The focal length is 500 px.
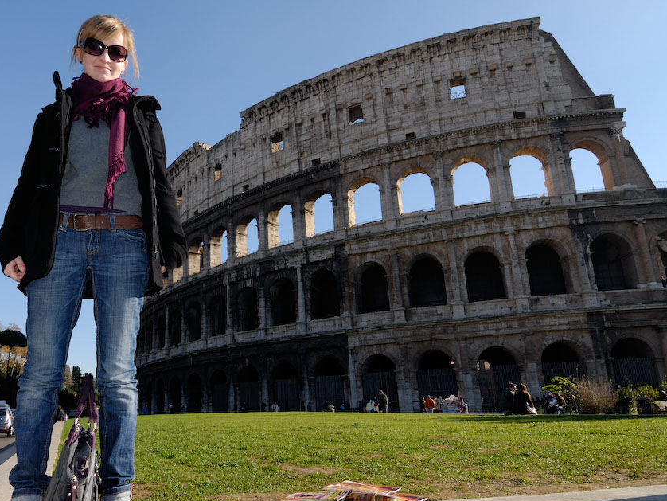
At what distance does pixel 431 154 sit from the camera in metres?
24.9

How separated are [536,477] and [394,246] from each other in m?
19.8

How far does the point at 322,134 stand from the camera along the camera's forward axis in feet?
91.3

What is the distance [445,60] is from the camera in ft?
85.1

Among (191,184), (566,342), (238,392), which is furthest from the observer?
(191,184)

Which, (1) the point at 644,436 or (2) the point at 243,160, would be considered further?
(2) the point at 243,160

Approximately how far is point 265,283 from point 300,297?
2544 millimetres

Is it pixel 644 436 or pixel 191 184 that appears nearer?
pixel 644 436

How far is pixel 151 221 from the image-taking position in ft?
8.88

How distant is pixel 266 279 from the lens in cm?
2708

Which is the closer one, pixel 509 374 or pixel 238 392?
pixel 509 374

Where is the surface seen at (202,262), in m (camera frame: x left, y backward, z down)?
(8.71, -33.47, 0.81)

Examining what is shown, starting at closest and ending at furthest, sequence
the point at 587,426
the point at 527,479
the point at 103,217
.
the point at 103,217, the point at 527,479, the point at 587,426

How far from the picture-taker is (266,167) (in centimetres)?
2955

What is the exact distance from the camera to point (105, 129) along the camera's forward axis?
2.85 metres

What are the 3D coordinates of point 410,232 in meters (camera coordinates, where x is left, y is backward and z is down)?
(-3.68, -23.96, -0.87)

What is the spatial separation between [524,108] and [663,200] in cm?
746

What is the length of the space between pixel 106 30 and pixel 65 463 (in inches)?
92.2

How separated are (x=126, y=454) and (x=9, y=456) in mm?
9019

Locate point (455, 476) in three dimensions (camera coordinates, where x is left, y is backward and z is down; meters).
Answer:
(-1.13, -4.56, 2.10)

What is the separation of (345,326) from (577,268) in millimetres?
10735

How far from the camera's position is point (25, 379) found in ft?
7.77

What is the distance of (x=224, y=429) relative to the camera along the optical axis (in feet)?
35.3
